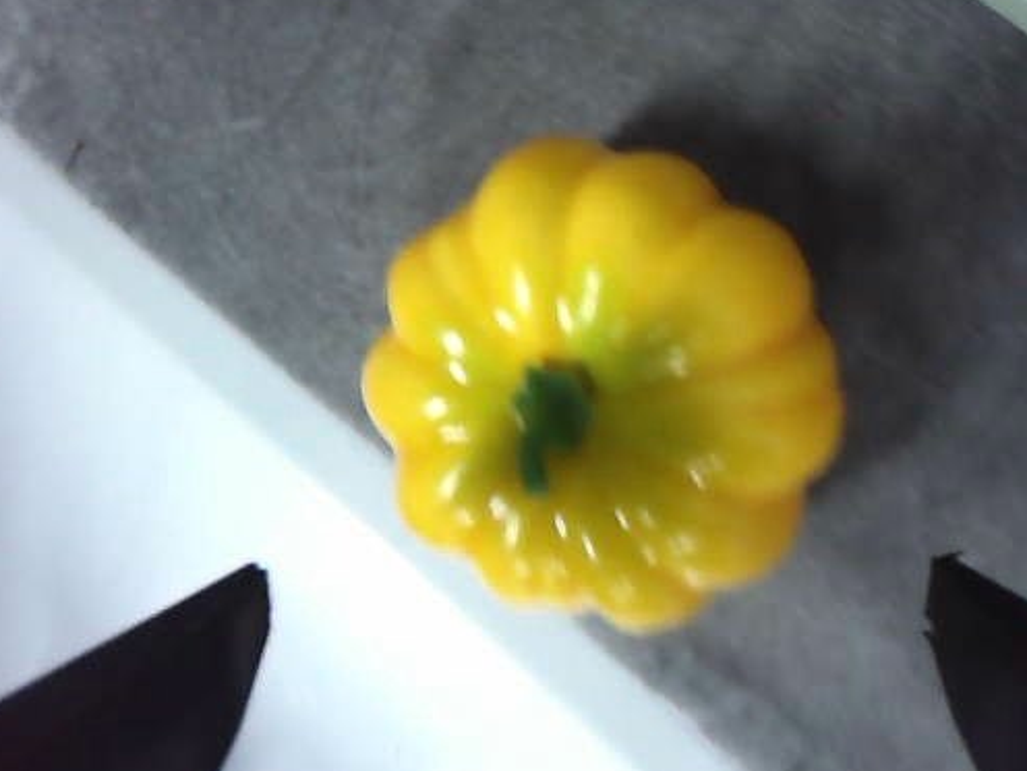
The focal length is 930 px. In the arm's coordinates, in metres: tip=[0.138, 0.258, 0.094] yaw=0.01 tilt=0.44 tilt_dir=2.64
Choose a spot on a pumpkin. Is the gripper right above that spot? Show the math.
Pumpkin: at (609, 386)
Where the gripper would land: (647, 550)
Offset right in the image ≈ -0.008 m
Offset up in the image ≈ 0.024 m
Image right, in the arm's axes = (cos(yaw), sin(yaw)) = (cos(0.01), sin(0.01)) = (1.000, 0.010)
Image up, in the arm's axes = (-sin(yaw), cos(yaw)) = (-0.010, 1.000)
Move = offset right × image right + offset up × image up = -0.008 × (1.000, 0.010) + 0.024 × (-0.010, 1.000) = (-0.008, 0.024) m
New position = tip + move = (0.138, 0.258) + (-0.008, 0.024) = (0.130, 0.282) m
Distance to move = √((-0.008)² + 0.024²) = 0.025 m
Lined up (within 0.02 m)? 0.025 ≥ 0.02, so no
